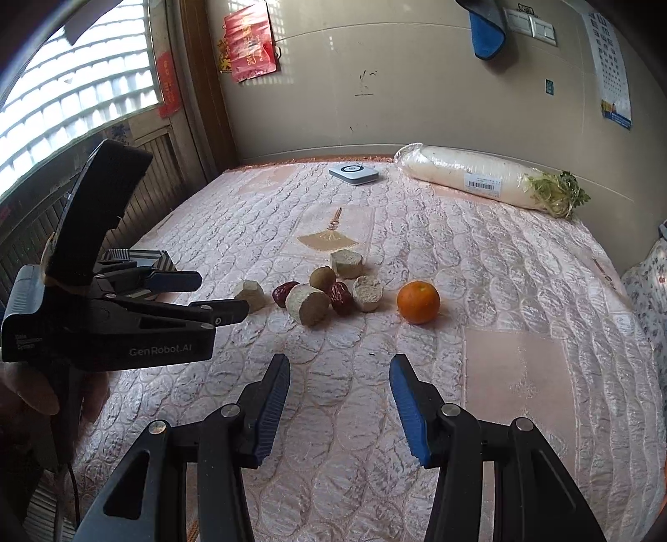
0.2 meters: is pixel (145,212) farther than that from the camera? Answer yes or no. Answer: Yes
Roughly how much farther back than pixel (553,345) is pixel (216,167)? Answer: 0.551 meters
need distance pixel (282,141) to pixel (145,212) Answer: 0.474 meters
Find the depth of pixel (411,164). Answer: 0.373 meters
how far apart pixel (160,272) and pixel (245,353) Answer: 0.100 meters
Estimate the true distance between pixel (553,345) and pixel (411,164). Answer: 0.344 meters
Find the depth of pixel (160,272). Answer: 0.176 meters
